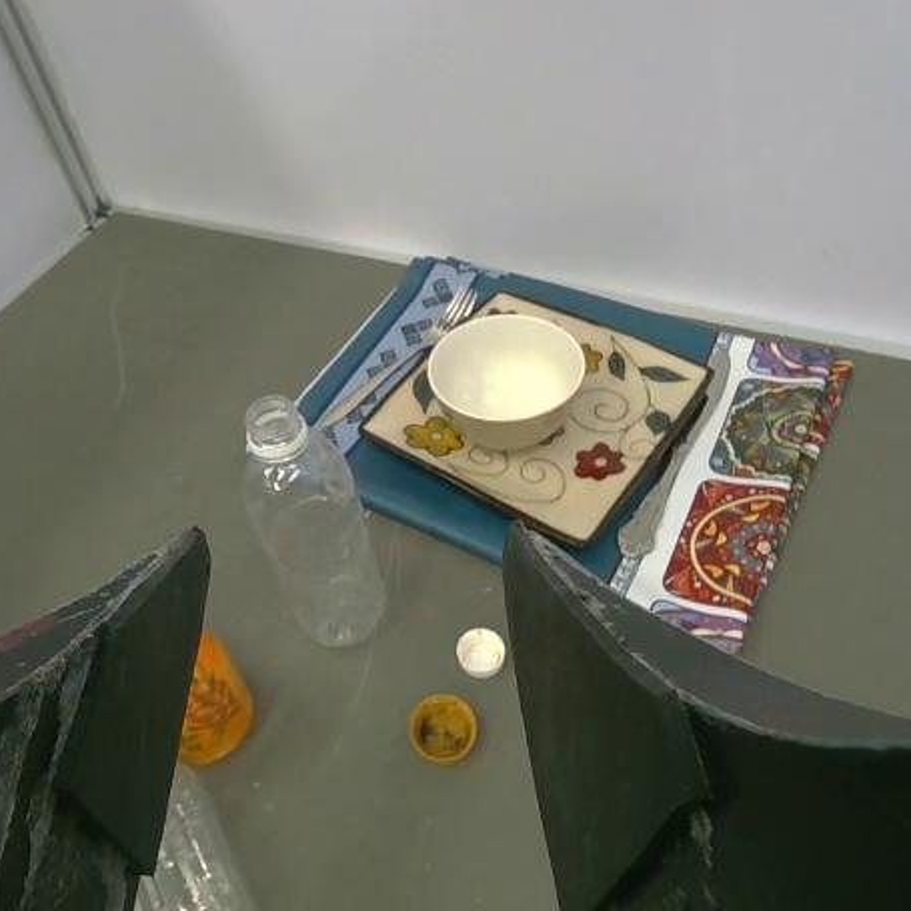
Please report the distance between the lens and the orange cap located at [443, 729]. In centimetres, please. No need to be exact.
approx. 49 centimetres

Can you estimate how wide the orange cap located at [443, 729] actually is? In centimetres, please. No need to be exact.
approx. 4 centimetres

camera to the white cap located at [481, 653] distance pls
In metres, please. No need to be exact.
approx. 0.51 metres

